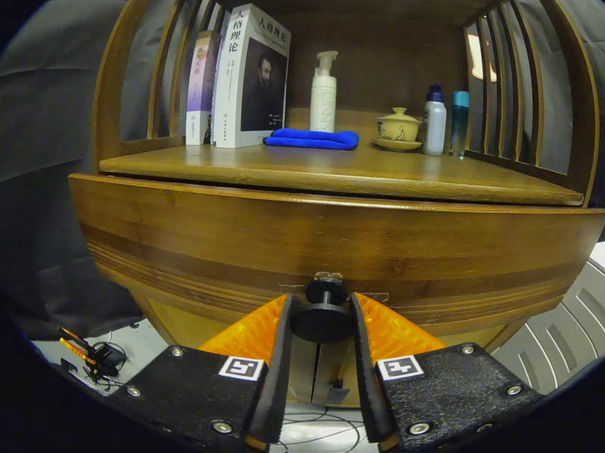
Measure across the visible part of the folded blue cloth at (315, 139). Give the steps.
Physical span ~ 14.0 cm
Edges: (267, 137), (358, 141)
Span in the image = sqrt((358 - 267)**2 + (141 - 137)**2) = 91 px
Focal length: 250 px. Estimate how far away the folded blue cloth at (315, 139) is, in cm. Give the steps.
Depth = focal length * physical span / span in the image = 250 * 14.0 / 91 = 38.5 cm
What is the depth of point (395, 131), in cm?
37.6
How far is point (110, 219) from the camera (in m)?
0.163
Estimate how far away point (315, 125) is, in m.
0.404
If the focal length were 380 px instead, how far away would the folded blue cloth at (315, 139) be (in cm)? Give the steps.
Depth = focal length * physical span / span in the image = 380 * 14.0 / 91 = 58.5 cm
